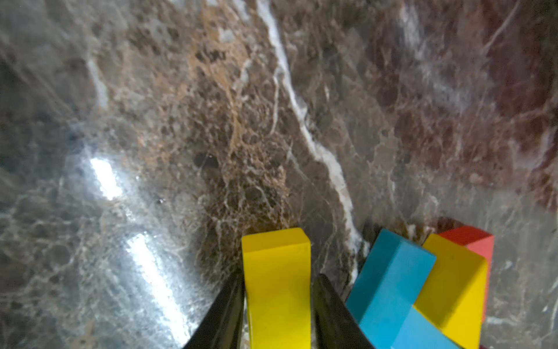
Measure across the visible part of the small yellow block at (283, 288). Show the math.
Real size ≈ 2.9 cm
Opposite edges: (245, 288), (310, 288)
Size in the image = 310 − 245 = 65 px
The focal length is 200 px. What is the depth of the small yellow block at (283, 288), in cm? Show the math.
Distance from the camera = focal length × real size ÷ size in the image = 200 × 2.9 ÷ 65 = 8.9 cm
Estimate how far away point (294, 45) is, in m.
0.085
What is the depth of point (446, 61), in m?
0.105
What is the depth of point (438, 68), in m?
0.105
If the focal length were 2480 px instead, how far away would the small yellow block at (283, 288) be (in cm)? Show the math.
Distance from the camera = focal length × real size ÷ size in the image = 2480 × 2.9 ÷ 65 = 110.6 cm
